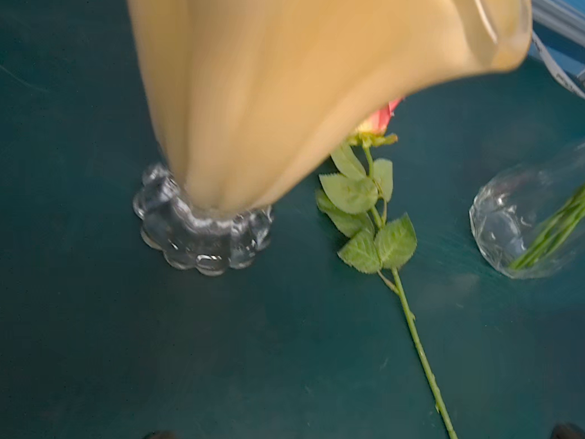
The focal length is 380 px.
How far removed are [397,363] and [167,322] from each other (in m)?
0.162

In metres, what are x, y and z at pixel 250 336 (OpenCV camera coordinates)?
(-0.024, 0.070, 0.255)

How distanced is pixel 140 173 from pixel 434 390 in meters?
0.256

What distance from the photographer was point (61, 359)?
22.3 centimetres

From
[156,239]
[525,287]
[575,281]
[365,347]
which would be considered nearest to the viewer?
[156,239]

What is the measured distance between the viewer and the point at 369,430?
0.841 feet

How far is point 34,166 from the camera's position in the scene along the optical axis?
0.253 meters

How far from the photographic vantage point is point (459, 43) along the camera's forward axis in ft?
0.276

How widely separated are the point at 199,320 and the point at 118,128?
0.132 meters

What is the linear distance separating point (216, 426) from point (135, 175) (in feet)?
0.503

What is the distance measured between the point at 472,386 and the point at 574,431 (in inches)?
9.64

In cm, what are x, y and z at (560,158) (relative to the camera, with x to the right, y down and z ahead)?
(22.8, -4.8, 28.4)

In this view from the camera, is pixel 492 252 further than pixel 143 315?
Yes

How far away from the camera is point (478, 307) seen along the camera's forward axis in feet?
1.062

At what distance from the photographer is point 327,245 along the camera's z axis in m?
0.297

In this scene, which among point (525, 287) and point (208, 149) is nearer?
point (208, 149)

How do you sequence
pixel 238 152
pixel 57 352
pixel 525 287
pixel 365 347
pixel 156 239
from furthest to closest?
1. pixel 525 287
2. pixel 365 347
3. pixel 156 239
4. pixel 57 352
5. pixel 238 152

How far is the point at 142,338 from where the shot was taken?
0.778 ft

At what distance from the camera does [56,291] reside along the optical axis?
234 mm

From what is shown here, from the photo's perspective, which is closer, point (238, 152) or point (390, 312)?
point (238, 152)

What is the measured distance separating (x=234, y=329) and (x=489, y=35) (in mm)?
218

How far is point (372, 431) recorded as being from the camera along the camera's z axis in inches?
10.10

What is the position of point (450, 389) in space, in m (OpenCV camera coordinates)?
(0.127, 0.128, 0.286)
